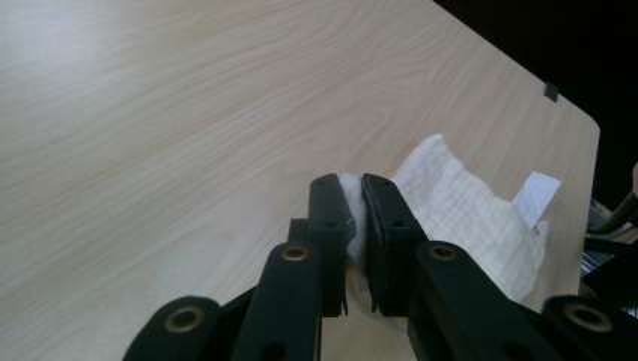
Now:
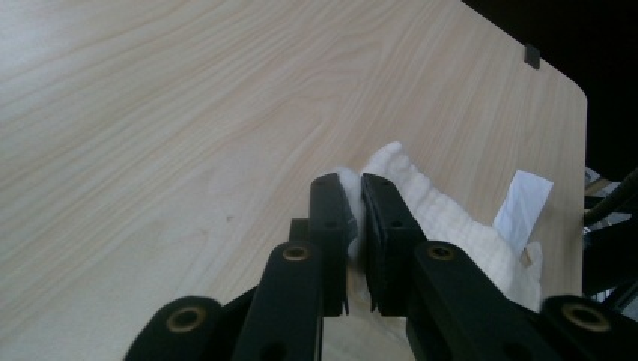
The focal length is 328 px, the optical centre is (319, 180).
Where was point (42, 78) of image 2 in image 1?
[215, 70]
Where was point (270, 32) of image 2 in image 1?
[349, 55]
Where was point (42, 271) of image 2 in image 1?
[223, 176]
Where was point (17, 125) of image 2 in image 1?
[204, 95]
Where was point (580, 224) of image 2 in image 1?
[584, 218]
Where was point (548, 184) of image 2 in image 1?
[557, 182]
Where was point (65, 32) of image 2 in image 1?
[225, 44]
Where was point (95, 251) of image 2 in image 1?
[250, 171]
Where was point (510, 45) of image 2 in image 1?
[533, 82]
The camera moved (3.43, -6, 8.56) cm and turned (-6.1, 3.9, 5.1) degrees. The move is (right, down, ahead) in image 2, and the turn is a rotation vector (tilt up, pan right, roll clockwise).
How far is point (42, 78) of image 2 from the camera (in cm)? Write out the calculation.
Same point in image 1: (215, 70)
Lens distortion: small
With the camera's turn undone = (215, 70) rotated by (6.1, -3.9, -5.1) degrees = (173, 38)
Parallax in x = 173 − 42 = 131 px
Pixels from centre = 173 − 319 = -146 px
Depth = (focal length × move right − pixels from centre × move ahead) / parallax = (328 × 3.43 − (-146) × 8.56) / 131 = (1125.04 − (-1249.76)) / 131 = 2374.8 / 131 = 18.1 cm
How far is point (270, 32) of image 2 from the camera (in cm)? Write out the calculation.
Same point in image 1: (349, 55)
Lens distortion: small
With the camera's turn undone = (349, 55) rotated by (6.1, -3.9, -5.1) degrees = (314, 12)
Parallax in x = 314 − 270 = 44 px
Pixels from centre = 314 − 319 = -5 px
Depth = (focal length × move right − pixels from centre × move ahead) / parallax = (328 × 3.43 − (-5) × 8.56) / 44 = (1125.04 − (-42.8)) / 44 = 1167.84 / 44 = 26.5 cm
